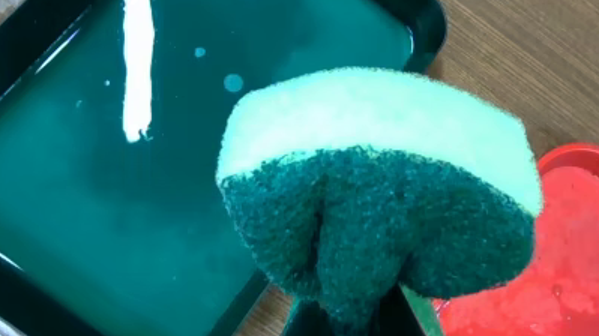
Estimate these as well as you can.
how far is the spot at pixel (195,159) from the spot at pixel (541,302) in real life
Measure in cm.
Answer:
23.5 cm.
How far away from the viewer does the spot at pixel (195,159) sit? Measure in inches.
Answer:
11.6 in.
